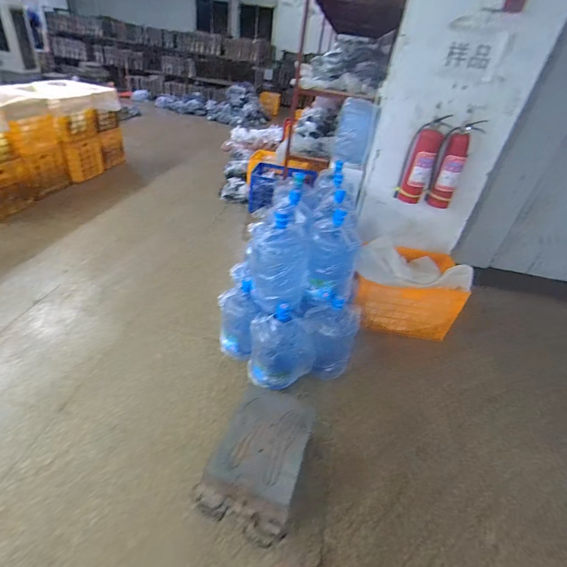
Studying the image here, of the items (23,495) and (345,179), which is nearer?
(23,495)

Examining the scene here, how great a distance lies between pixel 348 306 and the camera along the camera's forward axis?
164.7 cm

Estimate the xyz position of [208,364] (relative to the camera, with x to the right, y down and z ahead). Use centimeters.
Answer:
(-40.7, 43.9, 176.4)

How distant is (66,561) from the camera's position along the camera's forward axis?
1099mm

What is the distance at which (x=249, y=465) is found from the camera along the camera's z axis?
3.565ft

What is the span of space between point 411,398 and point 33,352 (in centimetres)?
205.6

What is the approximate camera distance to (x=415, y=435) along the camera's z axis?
159.9 centimetres

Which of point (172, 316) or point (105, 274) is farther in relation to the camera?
point (105, 274)

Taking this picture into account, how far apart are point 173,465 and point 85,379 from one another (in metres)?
0.667

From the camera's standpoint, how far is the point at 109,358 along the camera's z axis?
5.771 feet

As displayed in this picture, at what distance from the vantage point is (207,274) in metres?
2.348

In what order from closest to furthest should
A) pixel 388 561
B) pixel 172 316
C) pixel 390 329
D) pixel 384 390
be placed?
pixel 388 561
pixel 384 390
pixel 172 316
pixel 390 329

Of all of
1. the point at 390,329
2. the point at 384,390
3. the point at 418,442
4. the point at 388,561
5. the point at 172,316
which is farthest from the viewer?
the point at 390,329

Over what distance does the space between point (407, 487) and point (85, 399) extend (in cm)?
153.1

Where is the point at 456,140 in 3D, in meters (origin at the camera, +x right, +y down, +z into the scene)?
(1.018, -0.840, 1.909)

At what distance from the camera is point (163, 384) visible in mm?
1668

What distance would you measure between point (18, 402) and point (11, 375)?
0.650 ft

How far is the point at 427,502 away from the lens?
1.368 meters

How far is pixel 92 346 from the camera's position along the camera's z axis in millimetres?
1809

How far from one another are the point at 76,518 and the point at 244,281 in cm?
115.1

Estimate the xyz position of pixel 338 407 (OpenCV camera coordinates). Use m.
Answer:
(0.277, 0.630, 1.654)

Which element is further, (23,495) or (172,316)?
(172,316)

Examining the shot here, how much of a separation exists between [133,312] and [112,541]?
1.212m
